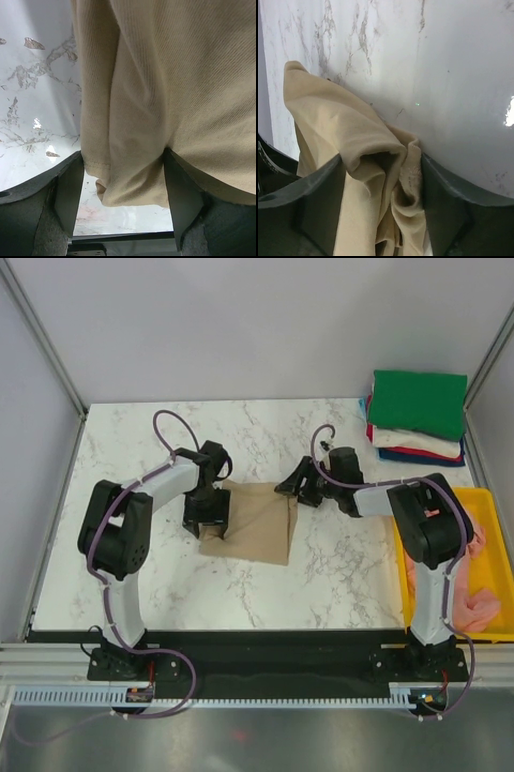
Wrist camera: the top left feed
measured depth of the surface at (x=34, y=25)	92 mm
deeper object, the surface at (x=168, y=159) vs the surface at (x=3, y=75)	the surface at (x=168, y=159)
nearest pick (the surface at (x=138, y=165), the tan t-shirt at (x=191, y=96))	the tan t-shirt at (x=191, y=96)
the surface at (x=65, y=44) depth from viewpoint	99 mm
the surface at (x=89, y=171) z distance from camera	142 mm
depth to the surface at (x=136, y=144)	124 mm
the tan t-shirt at (x=191, y=96) / the surface at (x=65, y=44) distance	70 mm
